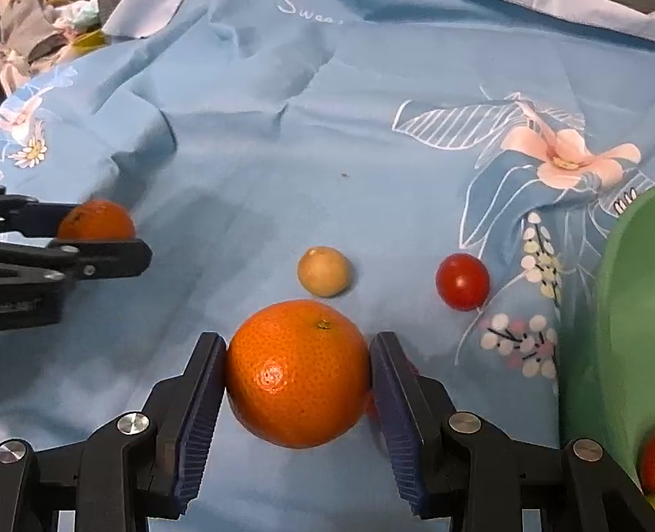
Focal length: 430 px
Point x=146, y=443 is how far from the camera in inches? Leave out the unit. 2.9
how far away is point x=357, y=398 from the camera in this shot
[inches] Leave out the unit. 4.4
Point x=462, y=477 or point x=29, y=223, farther from camera? point x=29, y=223
What's the camera depth reading for point x=616, y=209 in inches? Leave out the unit. 9.4
Point x=543, y=3 or point x=300, y=316: which one is farther away from the camera? point x=543, y=3
Calculate the distance from point x=146, y=443 to point x=29, y=223. [inches] Leave out the unit. 6.6
If you stretched a string from point x=300, y=316 straight to point x=462, y=477, how long would it be in inches? Leave out the unit. 2.5
